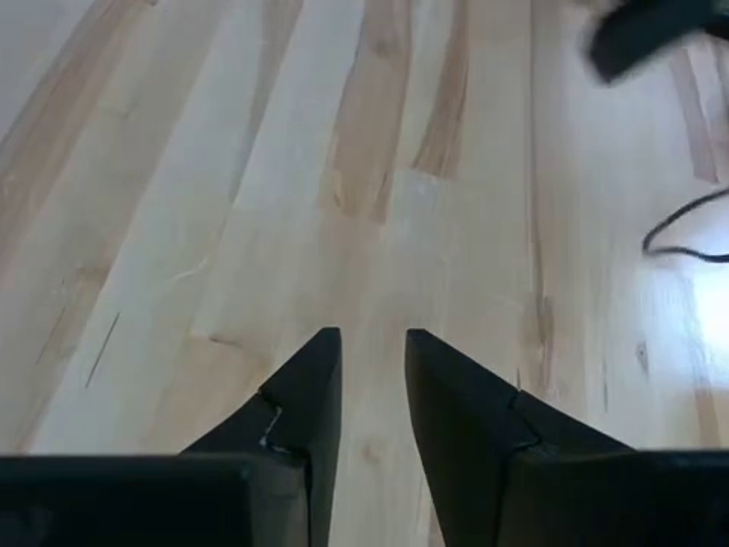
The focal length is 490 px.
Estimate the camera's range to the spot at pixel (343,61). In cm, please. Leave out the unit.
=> 34.1
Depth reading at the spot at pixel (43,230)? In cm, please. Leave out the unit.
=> 23.2
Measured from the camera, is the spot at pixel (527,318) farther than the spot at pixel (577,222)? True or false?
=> False
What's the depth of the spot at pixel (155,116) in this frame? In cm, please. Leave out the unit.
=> 27.8
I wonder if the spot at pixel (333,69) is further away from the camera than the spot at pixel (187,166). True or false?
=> True
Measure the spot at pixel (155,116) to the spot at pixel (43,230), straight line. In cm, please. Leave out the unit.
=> 9.1
